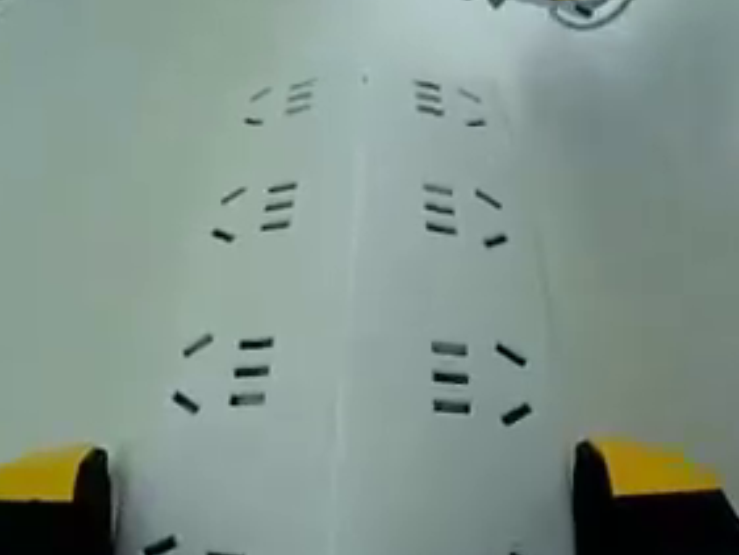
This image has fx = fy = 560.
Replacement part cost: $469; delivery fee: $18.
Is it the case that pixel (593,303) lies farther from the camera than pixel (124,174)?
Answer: no
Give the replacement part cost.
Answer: $469
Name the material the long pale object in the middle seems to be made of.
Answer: Probably plastic.
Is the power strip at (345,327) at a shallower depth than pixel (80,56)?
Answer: yes
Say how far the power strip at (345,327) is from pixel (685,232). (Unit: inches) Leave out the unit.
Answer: 5.1
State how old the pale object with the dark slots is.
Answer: Can't tell from the photo.
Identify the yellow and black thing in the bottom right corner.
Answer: It looks like one of the gripper's own fingers.
